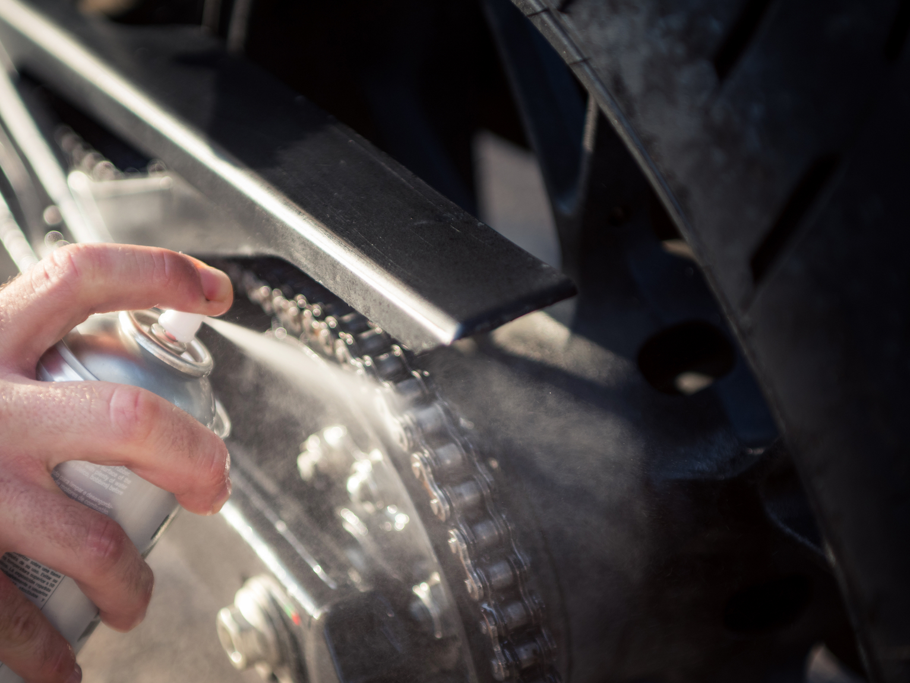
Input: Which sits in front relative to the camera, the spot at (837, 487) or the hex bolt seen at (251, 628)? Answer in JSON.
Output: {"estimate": "spot at (837, 487)"}
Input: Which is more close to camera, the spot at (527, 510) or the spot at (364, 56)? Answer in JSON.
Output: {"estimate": "spot at (527, 510)"}
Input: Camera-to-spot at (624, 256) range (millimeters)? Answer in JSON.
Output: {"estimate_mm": 390}
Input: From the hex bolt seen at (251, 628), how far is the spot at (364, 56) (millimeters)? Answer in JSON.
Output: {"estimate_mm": 242}
